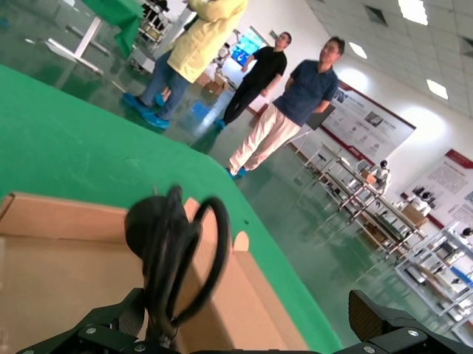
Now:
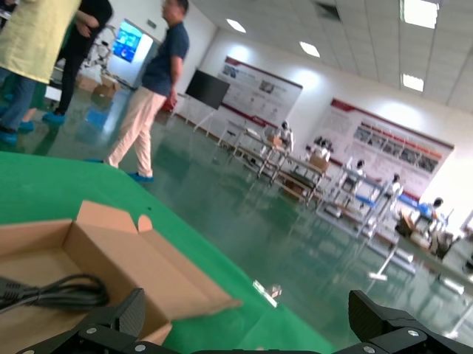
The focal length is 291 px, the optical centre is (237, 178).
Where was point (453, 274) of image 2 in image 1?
out of view
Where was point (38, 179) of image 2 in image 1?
[145, 156]
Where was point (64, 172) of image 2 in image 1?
[171, 155]
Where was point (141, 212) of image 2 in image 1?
[239, 225]
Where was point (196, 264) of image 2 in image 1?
[290, 314]
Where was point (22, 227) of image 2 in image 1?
[121, 213]
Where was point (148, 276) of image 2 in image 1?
[245, 327]
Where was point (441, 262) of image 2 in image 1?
out of view
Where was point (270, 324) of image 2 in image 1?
out of view
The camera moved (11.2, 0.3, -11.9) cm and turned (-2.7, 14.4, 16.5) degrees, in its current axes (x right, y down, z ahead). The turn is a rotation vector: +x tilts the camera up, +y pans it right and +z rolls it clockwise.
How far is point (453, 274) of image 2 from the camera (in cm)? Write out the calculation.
Same point in image 1: out of view, so can't triangulate
Estimated depth: about 201.5 cm
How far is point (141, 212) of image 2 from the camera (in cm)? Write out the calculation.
Same point in image 1: (239, 225)
Lens distortion: small
With the camera's turn undone = (239, 225) rotated by (2.7, -14.4, -16.5) degrees = (177, 220)
Parallax in x = 177 - 141 = 36 px
Pixels from centre = 177 - 237 = -60 px
Depth = (focal length * move right - pixels from centre * move ahead) / parallax = (291 * 11.2 - (-60) * (-11.9)) / 36 = (3259.2 - 714) / 36 = 2545.2 / 36 = 70.7 cm
